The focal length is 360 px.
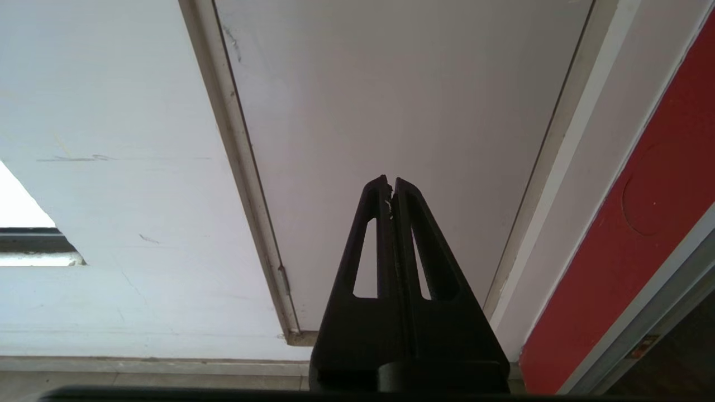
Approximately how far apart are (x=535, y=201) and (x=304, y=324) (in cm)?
67.9

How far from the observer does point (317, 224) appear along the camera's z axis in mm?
753

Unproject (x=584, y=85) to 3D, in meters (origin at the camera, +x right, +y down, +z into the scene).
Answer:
(0.343, -0.182, 0.545)

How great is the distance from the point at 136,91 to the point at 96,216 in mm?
320

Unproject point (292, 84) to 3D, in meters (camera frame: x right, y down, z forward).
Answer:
(-0.102, -0.187, 0.557)

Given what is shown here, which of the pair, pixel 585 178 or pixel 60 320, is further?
pixel 60 320

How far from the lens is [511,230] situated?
754 millimetres

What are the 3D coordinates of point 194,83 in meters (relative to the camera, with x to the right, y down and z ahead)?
(-0.241, -0.179, 0.526)

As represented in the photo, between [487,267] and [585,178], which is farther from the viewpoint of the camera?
[487,267]

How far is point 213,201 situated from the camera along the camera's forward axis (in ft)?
2.22

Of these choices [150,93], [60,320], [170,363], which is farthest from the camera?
[170,363]

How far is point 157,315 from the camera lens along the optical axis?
0.94m

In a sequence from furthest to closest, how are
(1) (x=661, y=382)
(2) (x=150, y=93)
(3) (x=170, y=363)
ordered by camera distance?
1. (3) (x=170, y=363)
2. (1) (x=661, y=382)
3. (2) (x=150, y=93)

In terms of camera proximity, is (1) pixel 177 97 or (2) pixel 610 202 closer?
(1) pixel 177 97

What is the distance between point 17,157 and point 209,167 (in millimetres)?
332

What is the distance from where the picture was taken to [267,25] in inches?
19.79

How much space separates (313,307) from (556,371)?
1.939ft

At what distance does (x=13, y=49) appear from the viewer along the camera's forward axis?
1.635 ft

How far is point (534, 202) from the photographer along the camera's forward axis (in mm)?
700

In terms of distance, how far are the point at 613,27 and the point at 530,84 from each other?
0.387ft

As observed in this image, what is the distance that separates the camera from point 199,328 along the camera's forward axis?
981 mm

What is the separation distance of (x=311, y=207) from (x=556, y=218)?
1.529 ft

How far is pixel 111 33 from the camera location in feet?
1.58
